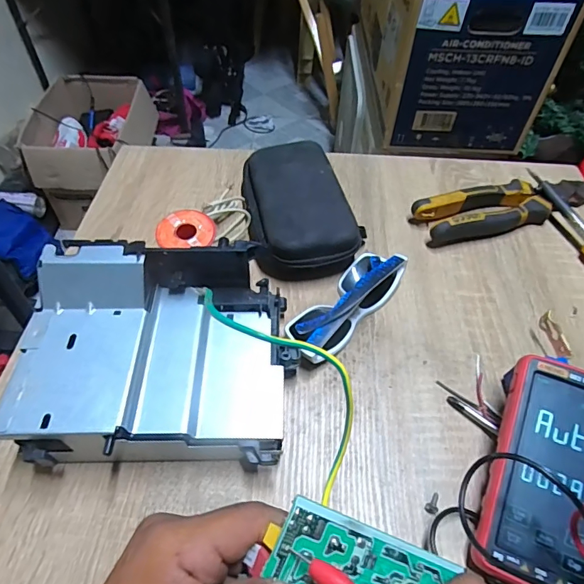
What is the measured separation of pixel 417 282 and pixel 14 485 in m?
0.377

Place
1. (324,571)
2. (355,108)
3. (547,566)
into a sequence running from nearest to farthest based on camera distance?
(324,571) → (547,566) → (355,108)

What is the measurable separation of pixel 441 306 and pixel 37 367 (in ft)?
1.126

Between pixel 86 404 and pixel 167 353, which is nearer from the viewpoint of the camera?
pixel 86 404

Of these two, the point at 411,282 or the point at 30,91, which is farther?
the point at 30,91

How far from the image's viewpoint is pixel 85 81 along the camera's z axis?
1457 millimetres

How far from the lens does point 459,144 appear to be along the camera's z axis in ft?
2.791

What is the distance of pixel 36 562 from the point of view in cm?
28.3

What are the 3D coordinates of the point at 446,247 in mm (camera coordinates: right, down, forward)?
(165, -48, 466)

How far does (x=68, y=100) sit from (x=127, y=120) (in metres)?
0.301

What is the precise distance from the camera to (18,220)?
4.302 feet

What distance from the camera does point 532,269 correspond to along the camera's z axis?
1.470 ft

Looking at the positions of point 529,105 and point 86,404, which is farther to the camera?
point 529,105

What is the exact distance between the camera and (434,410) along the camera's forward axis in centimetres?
35.5

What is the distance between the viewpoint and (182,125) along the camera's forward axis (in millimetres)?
1720

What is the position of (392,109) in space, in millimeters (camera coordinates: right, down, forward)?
(188, -343, 818)

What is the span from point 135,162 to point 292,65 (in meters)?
1.909

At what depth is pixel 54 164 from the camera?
121.6 cm

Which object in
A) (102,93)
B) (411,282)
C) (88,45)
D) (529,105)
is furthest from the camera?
(88,45)

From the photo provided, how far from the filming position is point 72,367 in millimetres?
300

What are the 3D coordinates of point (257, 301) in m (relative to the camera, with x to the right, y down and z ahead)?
(-0.028, 0.007, 0.357)

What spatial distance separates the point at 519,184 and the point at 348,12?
1.426 meters

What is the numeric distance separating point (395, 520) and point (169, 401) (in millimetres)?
178
